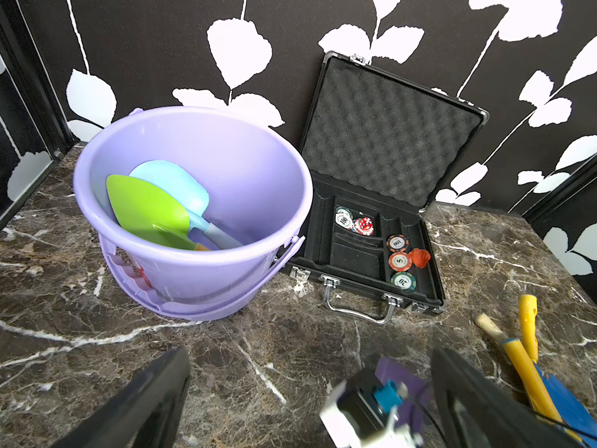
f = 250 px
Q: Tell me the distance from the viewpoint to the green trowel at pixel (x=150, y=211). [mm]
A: Somewhere near 282 millimetres.
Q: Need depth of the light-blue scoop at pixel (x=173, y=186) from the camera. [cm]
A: About 30.5 centimetres from the camera.
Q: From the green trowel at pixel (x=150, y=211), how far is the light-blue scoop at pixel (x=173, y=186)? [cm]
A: Estimated: 3.9 centimetres.
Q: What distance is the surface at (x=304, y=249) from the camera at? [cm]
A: Roughly 41.4 centimetres.
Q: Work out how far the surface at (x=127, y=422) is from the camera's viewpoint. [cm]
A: 7.0 centimetres.
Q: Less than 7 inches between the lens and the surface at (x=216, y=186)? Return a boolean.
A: False
